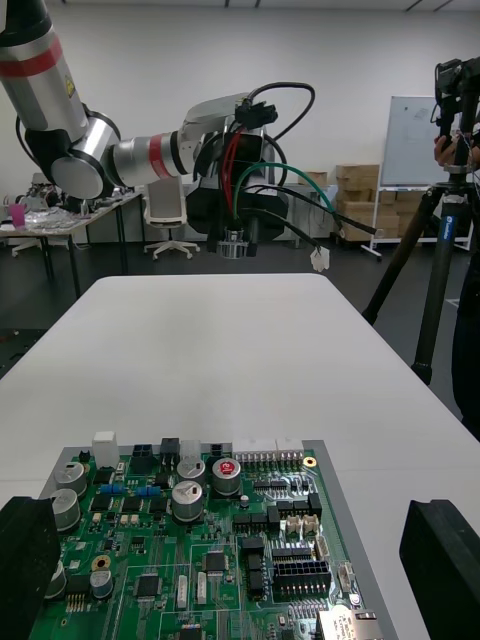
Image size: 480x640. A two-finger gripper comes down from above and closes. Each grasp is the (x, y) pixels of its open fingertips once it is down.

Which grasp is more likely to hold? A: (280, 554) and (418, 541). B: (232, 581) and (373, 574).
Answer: B

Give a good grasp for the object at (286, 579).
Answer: [[227, 580], [379, 574]]

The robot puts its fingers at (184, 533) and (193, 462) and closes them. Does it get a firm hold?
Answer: Yes

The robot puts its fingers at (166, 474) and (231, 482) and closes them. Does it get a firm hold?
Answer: No

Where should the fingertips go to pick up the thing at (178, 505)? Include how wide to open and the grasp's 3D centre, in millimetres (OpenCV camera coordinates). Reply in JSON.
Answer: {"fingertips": [[151, 498], [226, 512]], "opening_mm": 47, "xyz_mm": [-28, 110, 234]}

